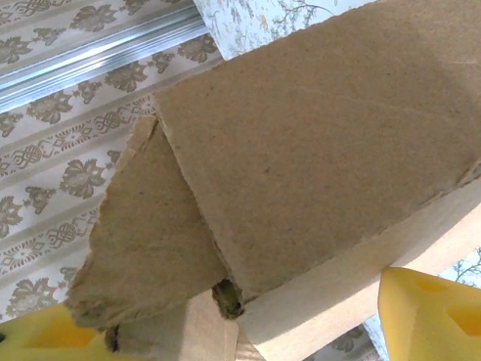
To aim directly at the paper box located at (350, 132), the end effector must shift, in its own camera frame, up.
From the lens, the paper box is about 6.8 cm away.
The paper box lies to the gripper's right.
